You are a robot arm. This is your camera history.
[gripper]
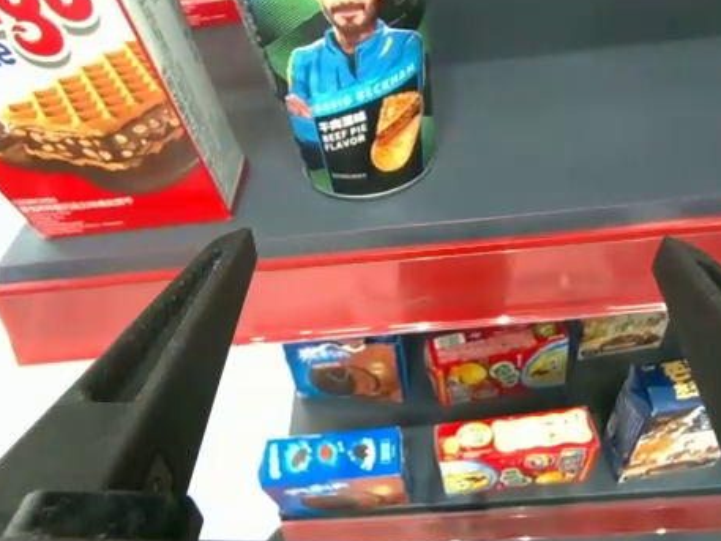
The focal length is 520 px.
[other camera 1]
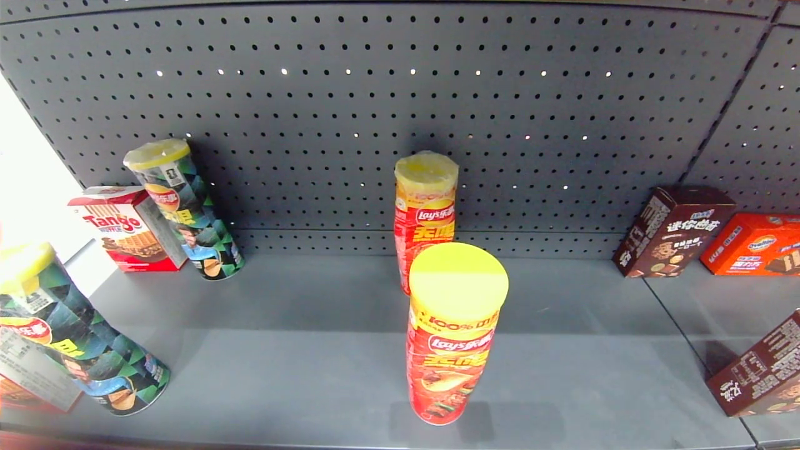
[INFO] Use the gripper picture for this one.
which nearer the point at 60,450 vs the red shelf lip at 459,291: The point at 60,450.
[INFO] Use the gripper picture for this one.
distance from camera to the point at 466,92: 262 mm.
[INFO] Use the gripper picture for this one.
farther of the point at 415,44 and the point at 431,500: The point at 431,500.
